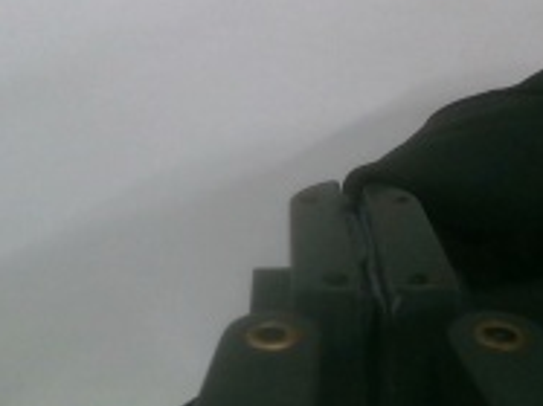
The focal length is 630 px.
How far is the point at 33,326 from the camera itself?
0.162m

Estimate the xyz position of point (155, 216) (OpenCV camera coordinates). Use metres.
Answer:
(-0.034, 0.004, 0.189)

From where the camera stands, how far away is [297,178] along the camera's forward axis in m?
0.209

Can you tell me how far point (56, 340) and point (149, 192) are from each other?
5.2 cm

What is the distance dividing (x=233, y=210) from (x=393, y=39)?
0.377ft

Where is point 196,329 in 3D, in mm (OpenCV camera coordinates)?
(-20, 34, 173)

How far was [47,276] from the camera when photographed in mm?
170

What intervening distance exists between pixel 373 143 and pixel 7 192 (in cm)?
12.2

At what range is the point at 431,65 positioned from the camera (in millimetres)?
259

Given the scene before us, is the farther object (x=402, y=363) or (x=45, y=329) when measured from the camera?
(x=45, y=329)

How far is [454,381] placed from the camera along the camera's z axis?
0.070 m

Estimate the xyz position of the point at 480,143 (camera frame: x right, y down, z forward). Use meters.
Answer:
(0.056, -0.016, 0.167)

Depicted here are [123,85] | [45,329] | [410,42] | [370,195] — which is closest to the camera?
[370,195]

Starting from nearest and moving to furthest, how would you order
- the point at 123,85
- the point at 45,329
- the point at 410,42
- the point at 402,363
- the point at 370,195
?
the point at 402,363, the point at 370,195, the point at 45,329, the point at 123,85, the point at 410,42

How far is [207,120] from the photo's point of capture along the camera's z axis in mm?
213

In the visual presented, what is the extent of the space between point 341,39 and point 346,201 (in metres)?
0.152

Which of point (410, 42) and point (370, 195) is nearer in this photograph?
point (370, 195)

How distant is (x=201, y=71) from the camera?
0.225m

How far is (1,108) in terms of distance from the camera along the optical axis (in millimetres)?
196

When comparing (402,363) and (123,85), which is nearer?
(402,363)

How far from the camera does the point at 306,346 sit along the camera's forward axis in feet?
0.234

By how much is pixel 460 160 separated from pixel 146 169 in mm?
94

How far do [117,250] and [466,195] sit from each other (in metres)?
0.097
